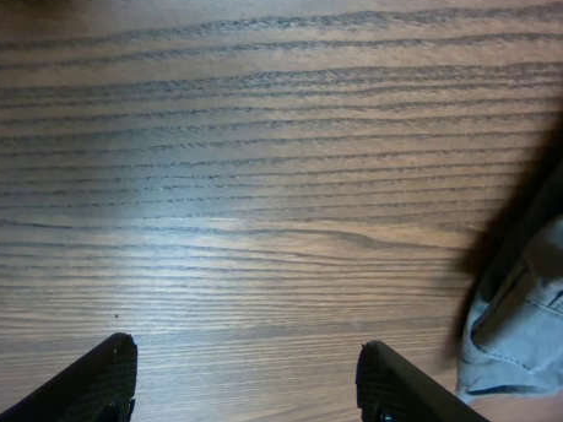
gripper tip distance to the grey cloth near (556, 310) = 181 mm.
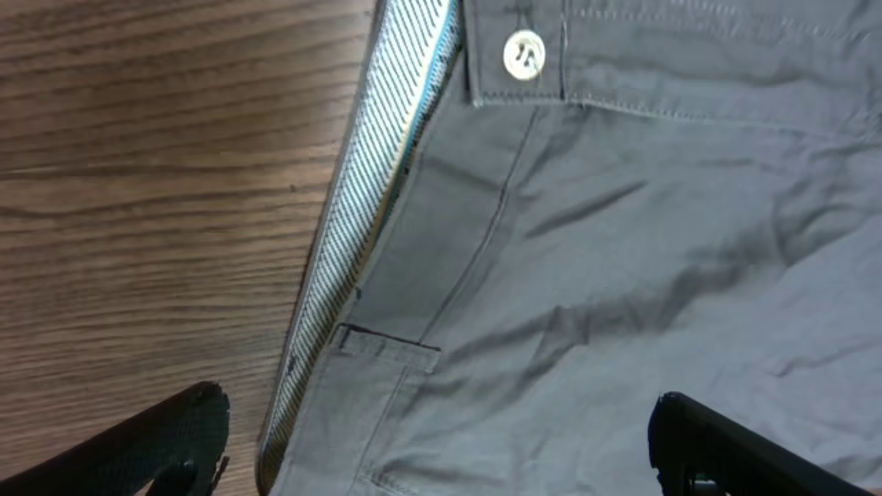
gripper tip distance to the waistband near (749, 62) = 179 mm.
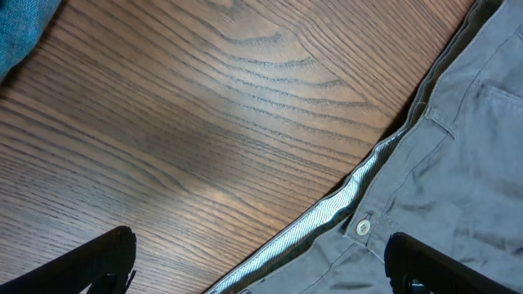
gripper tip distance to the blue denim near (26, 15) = 157 mm.
